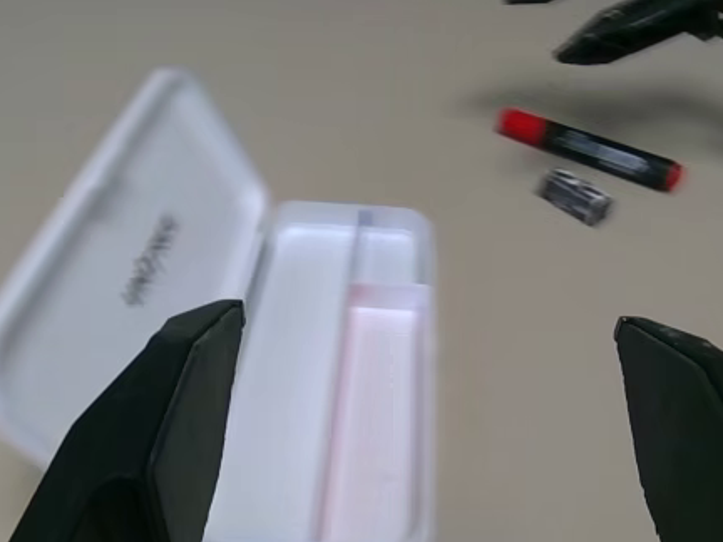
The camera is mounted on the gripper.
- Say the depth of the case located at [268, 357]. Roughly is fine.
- 296 millimetres
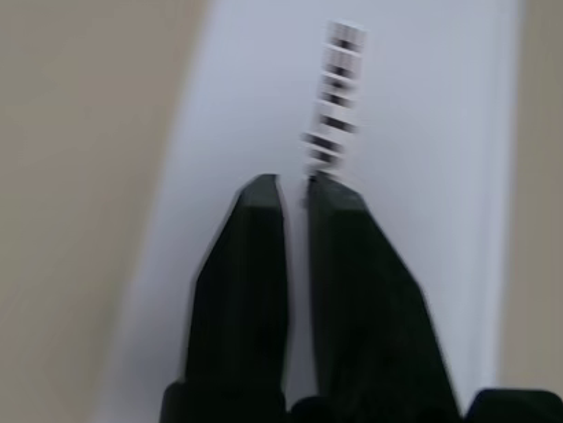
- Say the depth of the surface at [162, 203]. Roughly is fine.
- 154 millimetres
